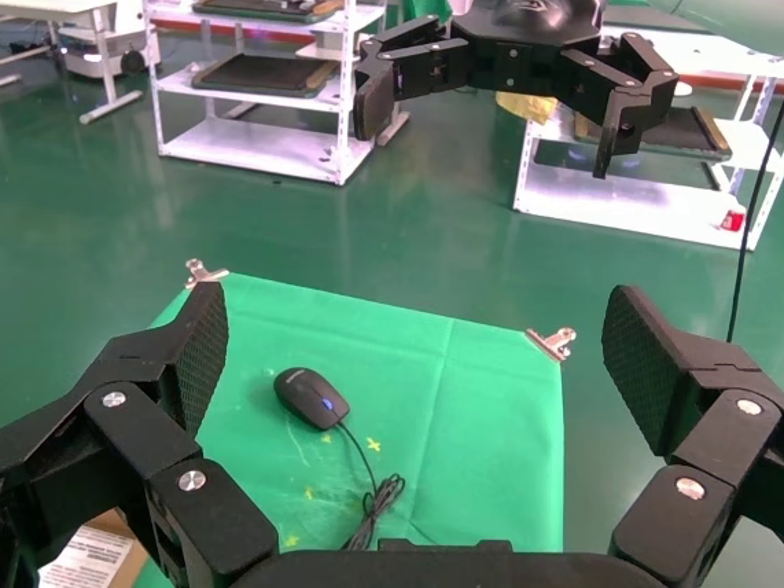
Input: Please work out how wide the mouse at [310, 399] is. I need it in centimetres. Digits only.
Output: 5.3
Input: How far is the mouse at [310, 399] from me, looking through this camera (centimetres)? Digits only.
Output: 70.6
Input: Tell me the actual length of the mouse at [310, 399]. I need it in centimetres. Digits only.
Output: 9.3
